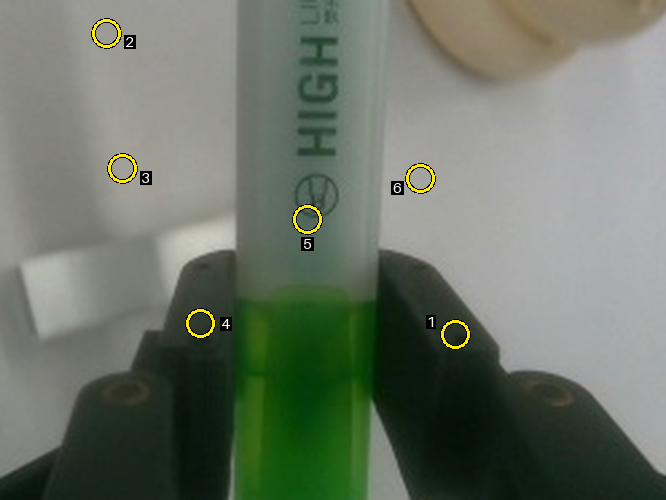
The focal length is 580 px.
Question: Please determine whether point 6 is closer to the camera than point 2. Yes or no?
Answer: no

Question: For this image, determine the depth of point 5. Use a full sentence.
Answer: The picture puts point 5 at a depth of 8.1 centimeters.

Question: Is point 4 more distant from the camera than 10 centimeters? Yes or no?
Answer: no

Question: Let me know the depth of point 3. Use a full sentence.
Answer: The z-distance from the camera to point 3 is 16.2 centimeters.

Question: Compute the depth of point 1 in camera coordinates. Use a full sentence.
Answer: Looking through the camera, point 1 is about 7.6 centimeters away.

